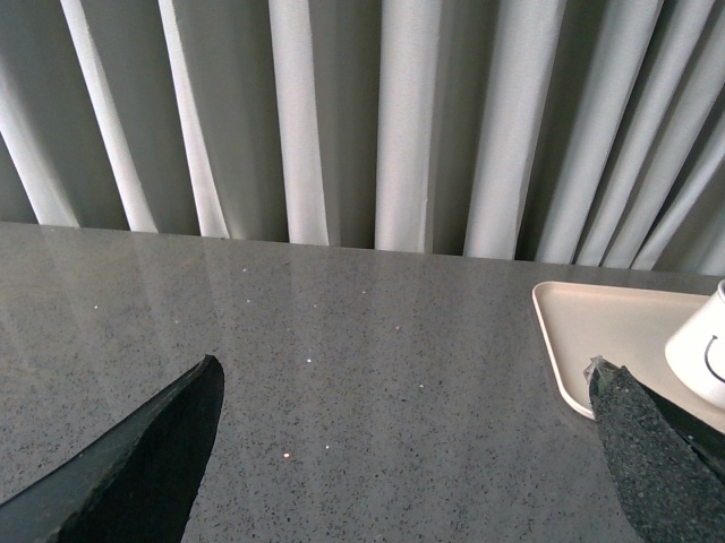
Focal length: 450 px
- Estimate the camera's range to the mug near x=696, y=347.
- about 410 millimetres
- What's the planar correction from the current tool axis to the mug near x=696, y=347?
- 298 millimetres right / 191 millimetres down
